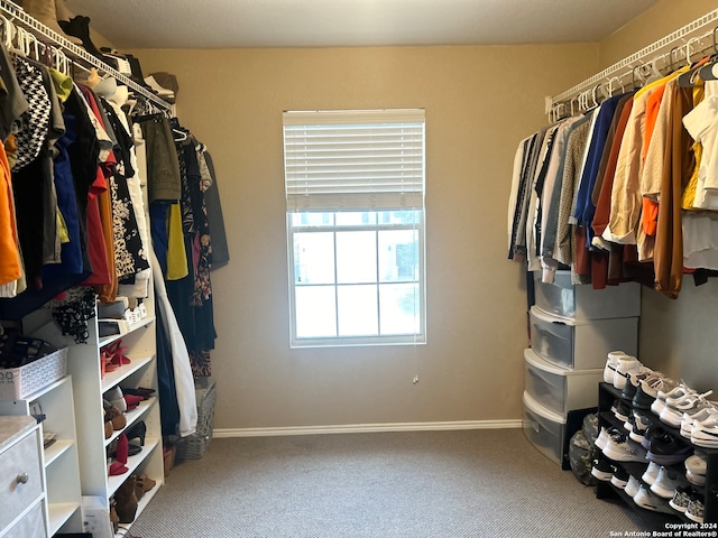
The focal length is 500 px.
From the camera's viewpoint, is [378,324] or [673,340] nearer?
[673,340]

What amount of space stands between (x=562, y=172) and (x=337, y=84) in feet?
4.55

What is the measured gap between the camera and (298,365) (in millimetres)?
3033

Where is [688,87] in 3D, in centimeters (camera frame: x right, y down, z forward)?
(104, -57, 158)

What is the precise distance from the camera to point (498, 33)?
269cm

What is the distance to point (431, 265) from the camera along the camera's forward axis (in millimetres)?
2982

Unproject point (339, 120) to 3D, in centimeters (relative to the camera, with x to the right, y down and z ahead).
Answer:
(-11, -85, 286)

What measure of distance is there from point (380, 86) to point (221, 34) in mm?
903

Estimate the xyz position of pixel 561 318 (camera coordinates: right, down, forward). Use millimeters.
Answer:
(1043, 257, 2574)

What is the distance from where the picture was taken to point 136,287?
2.00 metres

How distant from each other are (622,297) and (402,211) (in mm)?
1249

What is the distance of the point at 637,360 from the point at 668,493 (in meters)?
0.70

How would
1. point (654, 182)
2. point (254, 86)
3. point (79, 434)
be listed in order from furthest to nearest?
point (254, 86) > point (79, 434) > point (654, 182)

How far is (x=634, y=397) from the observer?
2027mm

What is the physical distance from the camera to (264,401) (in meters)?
3.05

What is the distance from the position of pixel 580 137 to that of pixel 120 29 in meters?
2.30

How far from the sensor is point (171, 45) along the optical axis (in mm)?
2779

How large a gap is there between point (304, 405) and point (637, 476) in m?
1.80

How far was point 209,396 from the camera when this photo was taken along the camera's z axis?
287 centimetres

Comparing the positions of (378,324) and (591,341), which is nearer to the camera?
(591,341)

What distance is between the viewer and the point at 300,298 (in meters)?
3.02

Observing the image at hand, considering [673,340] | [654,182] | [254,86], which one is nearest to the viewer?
[654,182]

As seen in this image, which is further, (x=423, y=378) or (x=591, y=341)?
(x=423, y=378)
